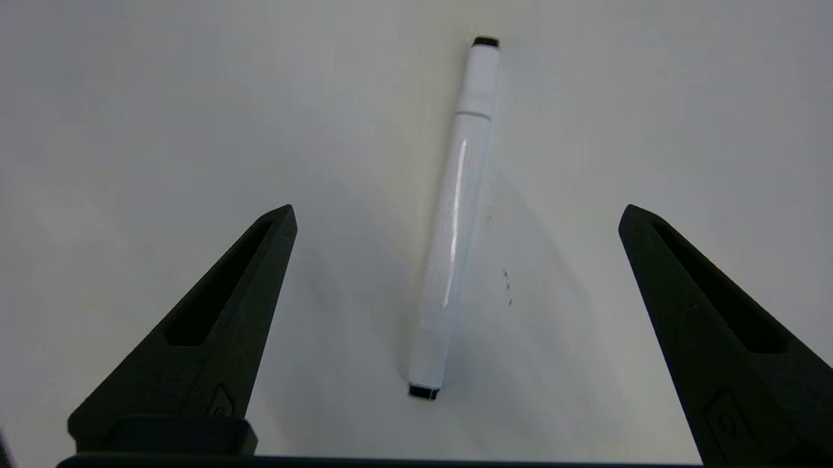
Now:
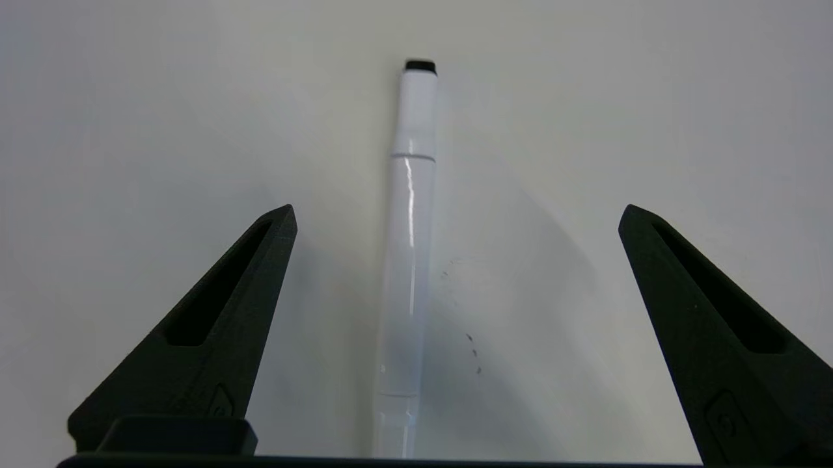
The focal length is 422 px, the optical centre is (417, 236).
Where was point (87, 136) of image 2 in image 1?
[201, 94]
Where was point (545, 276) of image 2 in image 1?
[561, 239]
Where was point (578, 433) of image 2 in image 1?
[577, 377]
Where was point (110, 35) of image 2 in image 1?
[225, 19]
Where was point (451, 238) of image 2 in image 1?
[481, 199]
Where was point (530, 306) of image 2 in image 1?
[545, 263]
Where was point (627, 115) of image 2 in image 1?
[653, 107]
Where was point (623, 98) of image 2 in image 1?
[652, 92]
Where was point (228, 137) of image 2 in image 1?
[306, 102]
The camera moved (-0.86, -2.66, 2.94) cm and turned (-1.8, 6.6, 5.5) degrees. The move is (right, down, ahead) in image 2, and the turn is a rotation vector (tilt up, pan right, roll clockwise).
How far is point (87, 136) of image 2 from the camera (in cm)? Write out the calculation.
In image 1: (201, 94)
Lens distortion: small
With the camera's turn undone = (201, 94) rotated by (1.8, -6.6, -5.5) degrees = (118, 94)
Disparity in y = 94 - 136 = -42 px
Pixels from centre = 94 - 236 = -142 px
Depth = (focal length * move down - pixels from centre * move ahead) / disparity = (422 * (-2.66) - (-142) * 2.94) / (-42) = (-1122.52 - (-417.48)) / (-42) = -705.04 / (-42) = 16.8 cm
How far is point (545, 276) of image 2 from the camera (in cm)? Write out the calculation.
In image 1: (561, 239)
Lens distortion: small
With the camera's turn undone = (561, 239) rotated by (1.8, -6.6, -5.5) degrees = (508, 215)
Disparity in y = 215 - 276 = -61 px
Pixels from centre = 215 - 236 = -21 px
Depth = (focal length * move down - pixels from centre * move ahead) / disparity = (422 * (-2.66) - (-21) * 2.94) / (-61) = (-1122.52 - (-61.74)) / (-61) = -1060.78 / (-61) = 17.4 cm
